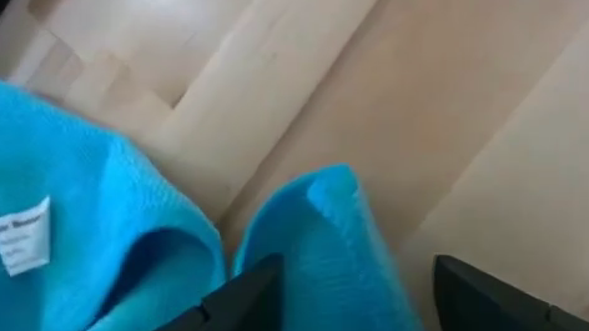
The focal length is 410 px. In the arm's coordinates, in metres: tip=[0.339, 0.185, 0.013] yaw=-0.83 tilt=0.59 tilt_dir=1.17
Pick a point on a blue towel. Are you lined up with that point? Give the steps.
Blue towel: pixel (10, 153)
Going straight down, the gripper lands at: (360, 271)
Gap right in the picture: about -0.122 m
Gap up in the picture: about 0.041 m
Picture right, in the arm's axes = (cos(yaw), sin(yaw)) = (cos(-0.83), sin(-0.83)) = (0.675, -0.738)
Picture up, in the arm's axes = (-sin(yaw), cos(yaw)) = (0.738, 0.675)
Move = gap right * picture right + gap up * picture up = -0.122 * (0.675, -0.738) + 0.041 * (0.738, 0.675) = (-0.052, 0.118) m
Target = tip + move = (0.339, 0.185) + (-0.052, 0.118) = (0.287, 0.303) m
Length of the move = sqrt((-0.052)^2 + 0.118^2) = 0.129 m
Lined up (within 0.02 m)? 0.129 >= 0.02, so no
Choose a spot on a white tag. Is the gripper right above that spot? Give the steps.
White tag: pixel (18, 229)
Going straight down, the gripper lands at: (360, 271)
Gap right in the picture: about -0.117 m
Gap up in the picture: about 0.014 m
Picture right, in the arm's axes = (cos(yaw), sin(yaw)) = (cos(-0.83), sin(-0.83)) = (0.675, -0.738)
Picture up, in the arm's axes = (-sin(yaw), cos(yaw)) = (0.738, 0.675)
Move = gap right * picture right + gap up * picture up = -0.117 * (0.675, -0.738) + 0.014 * (0.738, 0.675) = (-0.069, 0.096) m
Target = tip + move = (0.339, 0.185) + (-0.069, 0.096) = (0.270, 0.281) m
Length of the move = sqrt((-0.069)^2 + 0.096^2) = 0.118 m
Lined up (within 0.02 m)? 0.118 >= 0.02, so no
